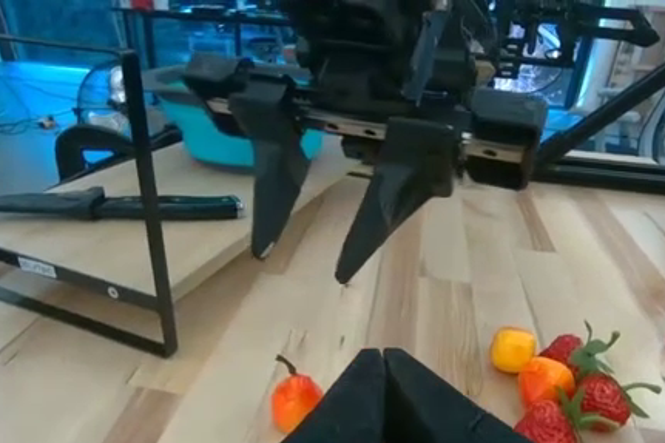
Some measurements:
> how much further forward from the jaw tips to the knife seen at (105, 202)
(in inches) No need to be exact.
~11 inches
